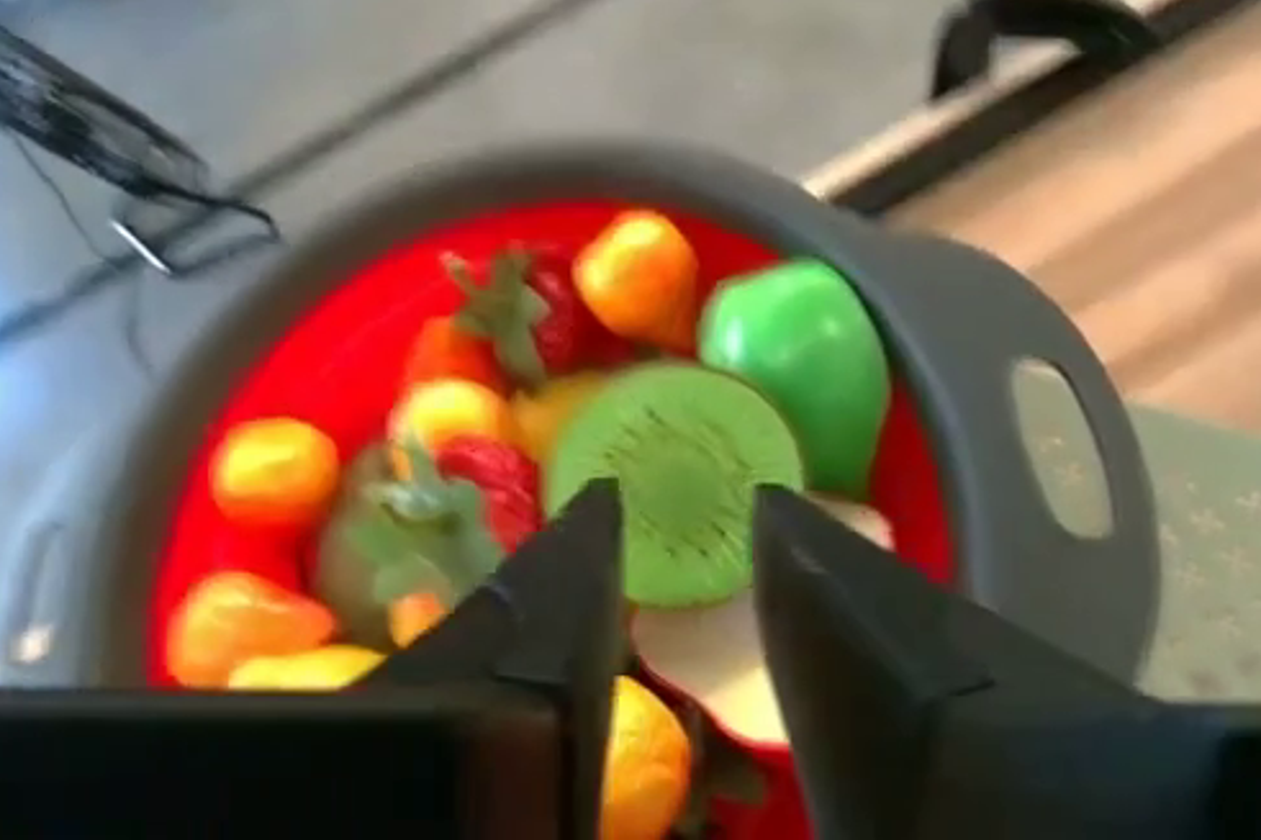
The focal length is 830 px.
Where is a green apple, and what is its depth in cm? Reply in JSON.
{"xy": [800, 358], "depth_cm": 17.1}
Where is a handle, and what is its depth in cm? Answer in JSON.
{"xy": [1054, 440], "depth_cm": 15.1}
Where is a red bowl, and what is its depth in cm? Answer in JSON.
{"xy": [291, 337], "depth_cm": 22.3}
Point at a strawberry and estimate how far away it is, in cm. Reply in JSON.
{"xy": [525, 314], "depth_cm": 20.4}
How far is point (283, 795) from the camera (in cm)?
3.6
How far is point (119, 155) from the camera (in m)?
1.505
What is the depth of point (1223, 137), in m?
0.410
